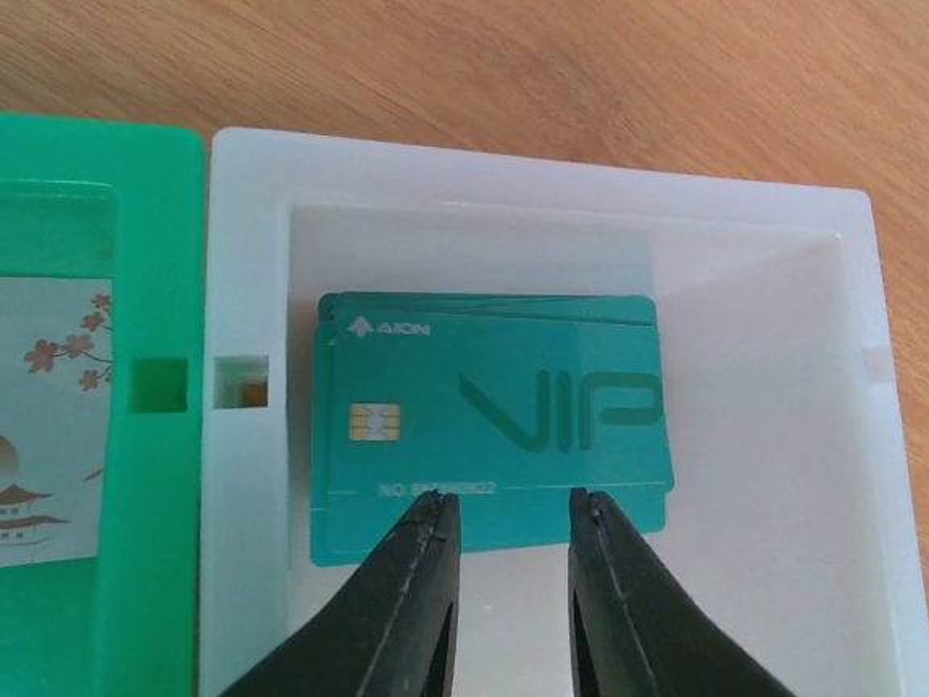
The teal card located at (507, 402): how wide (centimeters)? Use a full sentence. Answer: Width-wise, the teal card located at (507, 402) comes in at 5.9 centimeters.
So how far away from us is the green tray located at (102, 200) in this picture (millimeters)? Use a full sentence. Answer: From the lens, the green tray located at (102, 200) is about 83 millimeters away.
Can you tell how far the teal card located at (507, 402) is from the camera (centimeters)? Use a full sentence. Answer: In camera coordinates, the teal card located at (507, 402) has a depth of 15.4 centimeters.
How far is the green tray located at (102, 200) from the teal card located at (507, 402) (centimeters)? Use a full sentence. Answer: The distance separating the green tray located at (102, 200) and the teal card located at (507, 402) is roughly 9.6 centimeters.
